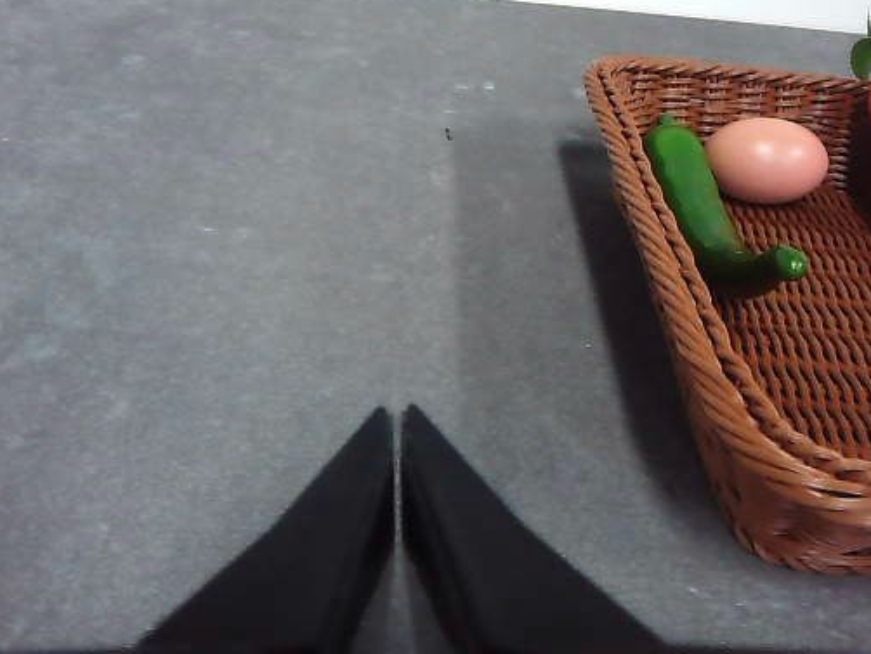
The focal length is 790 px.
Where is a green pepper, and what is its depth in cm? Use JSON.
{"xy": [726, 262], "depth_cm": 31.6}
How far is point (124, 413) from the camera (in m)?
0.275
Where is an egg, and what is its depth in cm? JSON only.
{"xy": [764, 160], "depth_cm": 39.2}
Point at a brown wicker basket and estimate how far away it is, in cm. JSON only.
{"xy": [811, 380], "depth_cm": 30.5}
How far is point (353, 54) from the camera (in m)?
0.575
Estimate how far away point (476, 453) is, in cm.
27.3
